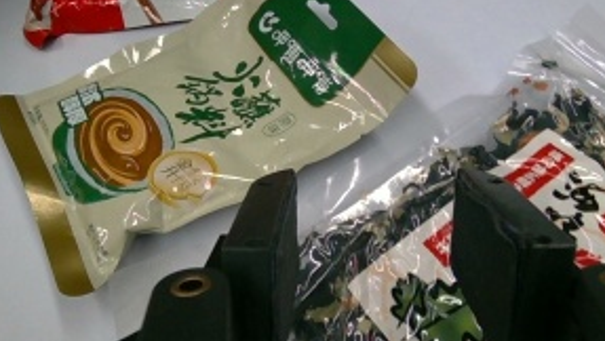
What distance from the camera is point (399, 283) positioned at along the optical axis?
16.9 cm

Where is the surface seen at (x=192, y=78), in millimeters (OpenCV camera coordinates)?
(-56, -48, 243)

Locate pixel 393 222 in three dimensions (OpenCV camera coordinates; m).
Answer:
(0.037, 0.021, 0.183)

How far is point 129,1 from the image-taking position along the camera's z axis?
0.912 ft

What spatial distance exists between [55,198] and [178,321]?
175 millimetres

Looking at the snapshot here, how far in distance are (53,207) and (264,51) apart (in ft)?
0.41

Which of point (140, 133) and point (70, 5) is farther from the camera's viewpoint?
point (70, 5)

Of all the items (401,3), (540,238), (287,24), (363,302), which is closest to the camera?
(540,238)

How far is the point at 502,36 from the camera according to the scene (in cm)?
25.1

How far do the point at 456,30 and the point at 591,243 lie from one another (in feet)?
0.46

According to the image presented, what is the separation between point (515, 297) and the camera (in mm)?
70

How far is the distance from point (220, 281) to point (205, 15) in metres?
0.23

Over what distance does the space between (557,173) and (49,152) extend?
0.23 metres

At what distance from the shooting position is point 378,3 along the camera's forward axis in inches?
10.78

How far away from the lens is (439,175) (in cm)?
19.2

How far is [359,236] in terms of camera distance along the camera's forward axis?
0.592 feet

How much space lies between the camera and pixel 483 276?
0.270 feet

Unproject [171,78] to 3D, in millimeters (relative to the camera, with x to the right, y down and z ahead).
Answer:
(-67, -47, 242)

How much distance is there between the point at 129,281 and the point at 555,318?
0.17 m

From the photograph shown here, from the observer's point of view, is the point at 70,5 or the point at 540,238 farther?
the point at 70,5

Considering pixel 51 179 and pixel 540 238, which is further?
pixel 51 179

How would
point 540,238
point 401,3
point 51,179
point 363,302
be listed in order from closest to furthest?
point 540,238 → point 363,302 → point 51,179 → point 401,3

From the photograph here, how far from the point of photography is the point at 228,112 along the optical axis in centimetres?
23.2
